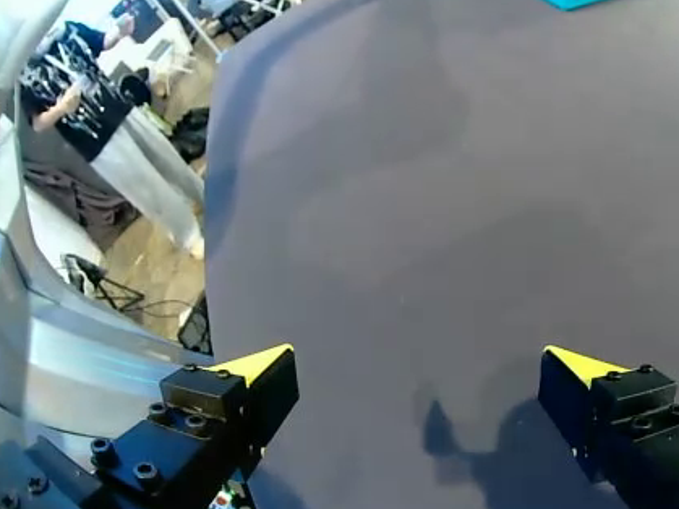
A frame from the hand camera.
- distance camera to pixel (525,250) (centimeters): 25.8
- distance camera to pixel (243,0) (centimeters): 226.0
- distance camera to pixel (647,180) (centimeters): 21.3
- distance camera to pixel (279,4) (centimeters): 217.8
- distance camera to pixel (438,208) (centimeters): 31.5
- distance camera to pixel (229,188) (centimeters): 49.9
